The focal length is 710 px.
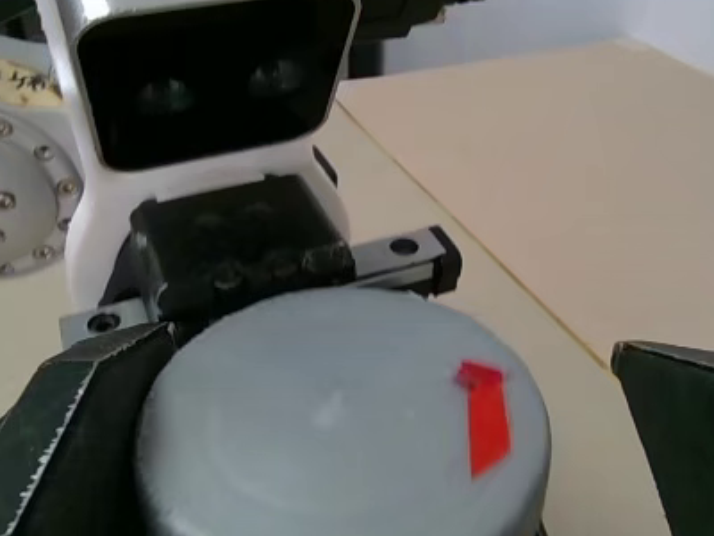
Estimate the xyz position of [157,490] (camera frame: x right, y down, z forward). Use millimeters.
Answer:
(-21, 24, 74)

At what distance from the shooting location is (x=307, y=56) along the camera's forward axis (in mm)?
114

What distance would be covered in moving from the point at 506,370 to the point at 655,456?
0.077 ft

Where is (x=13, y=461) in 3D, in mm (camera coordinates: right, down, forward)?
(-31, 17, 61)

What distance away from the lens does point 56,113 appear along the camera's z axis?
7.18 inches

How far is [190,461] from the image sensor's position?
3.08 inches

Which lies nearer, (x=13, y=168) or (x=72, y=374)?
(x=72, y=374)

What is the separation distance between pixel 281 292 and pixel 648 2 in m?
0.750

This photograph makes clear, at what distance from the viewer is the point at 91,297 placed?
0.157 meters

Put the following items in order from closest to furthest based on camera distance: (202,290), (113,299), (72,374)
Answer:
1. (72,374)
2. (202,290)
3. (113,299)

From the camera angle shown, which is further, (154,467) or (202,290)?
(202,290)

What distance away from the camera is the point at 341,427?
80 mm

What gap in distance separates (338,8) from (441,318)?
4.9 centimetres

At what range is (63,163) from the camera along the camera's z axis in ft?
0.618

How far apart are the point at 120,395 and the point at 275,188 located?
72 millimetres

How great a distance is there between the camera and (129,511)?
0.246 feet

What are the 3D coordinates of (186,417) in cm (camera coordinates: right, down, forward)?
(-2.0, 1.8, 8.2)

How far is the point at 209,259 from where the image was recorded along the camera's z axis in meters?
0.123

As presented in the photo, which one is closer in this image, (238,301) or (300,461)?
(300,461)

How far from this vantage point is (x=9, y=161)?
181 millimetres

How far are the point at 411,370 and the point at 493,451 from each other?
1.5cm

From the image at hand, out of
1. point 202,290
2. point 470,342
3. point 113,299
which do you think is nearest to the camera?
point 470,342
